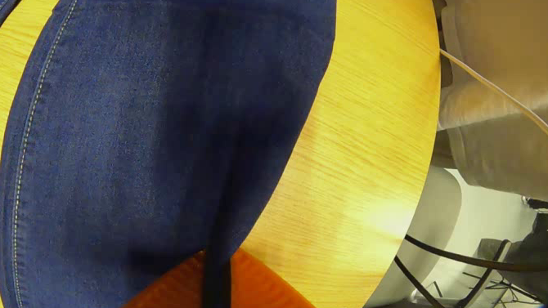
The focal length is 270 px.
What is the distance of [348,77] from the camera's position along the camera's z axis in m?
0.166

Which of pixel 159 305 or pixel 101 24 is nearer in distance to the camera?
pixel 159 305

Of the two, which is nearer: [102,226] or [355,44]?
[102,226]

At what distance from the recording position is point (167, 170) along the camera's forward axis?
0.427 ft

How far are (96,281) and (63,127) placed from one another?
109 millimetres

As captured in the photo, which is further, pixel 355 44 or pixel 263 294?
pixel 355 44

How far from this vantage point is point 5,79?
3.84 inches

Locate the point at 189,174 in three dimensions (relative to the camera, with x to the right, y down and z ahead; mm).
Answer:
(-45, 13, 134)

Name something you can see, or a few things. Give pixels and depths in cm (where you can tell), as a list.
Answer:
- yellow wooden table (366, 116): 16.9 cm
- chair (424, 238)
- white cable (542, 126)

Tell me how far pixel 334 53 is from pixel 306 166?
0.089m

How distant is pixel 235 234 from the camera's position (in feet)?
0.450

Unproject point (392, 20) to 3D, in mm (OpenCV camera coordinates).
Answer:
(110, -126, 184)

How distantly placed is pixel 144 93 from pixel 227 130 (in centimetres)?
5.3

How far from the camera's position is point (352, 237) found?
164 millimetres

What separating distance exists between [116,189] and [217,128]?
69 millimetres

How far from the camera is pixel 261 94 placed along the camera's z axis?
0.480 feet

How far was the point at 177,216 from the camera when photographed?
131 mm

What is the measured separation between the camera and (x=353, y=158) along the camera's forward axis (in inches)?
6.48
